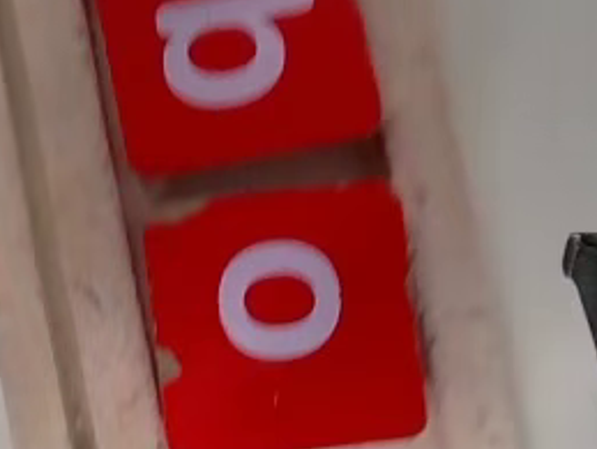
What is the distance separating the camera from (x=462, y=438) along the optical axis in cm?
12.8

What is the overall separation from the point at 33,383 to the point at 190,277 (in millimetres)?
26

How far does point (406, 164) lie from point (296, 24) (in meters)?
0.025

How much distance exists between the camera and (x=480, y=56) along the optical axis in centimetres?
13.1

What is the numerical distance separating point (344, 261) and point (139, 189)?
1.12 inches

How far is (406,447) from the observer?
12.5cm

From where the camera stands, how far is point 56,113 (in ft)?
0.390

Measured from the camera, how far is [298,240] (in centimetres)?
11.4

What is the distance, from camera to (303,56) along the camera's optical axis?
117 mm

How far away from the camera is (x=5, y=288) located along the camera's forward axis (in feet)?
0.385

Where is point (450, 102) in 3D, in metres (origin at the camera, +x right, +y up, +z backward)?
(0.021, 0.017, -0.129)

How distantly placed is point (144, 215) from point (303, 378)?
29 mm

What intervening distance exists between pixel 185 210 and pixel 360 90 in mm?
28

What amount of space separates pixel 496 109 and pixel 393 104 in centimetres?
1.6

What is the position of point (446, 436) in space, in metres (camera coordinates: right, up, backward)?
(0.019, -0.028, -0.126)

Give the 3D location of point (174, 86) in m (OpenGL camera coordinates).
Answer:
(-0.016, 0.018, -0.115)

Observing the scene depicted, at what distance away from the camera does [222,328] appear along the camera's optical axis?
113mm

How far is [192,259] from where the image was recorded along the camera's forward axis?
113mm
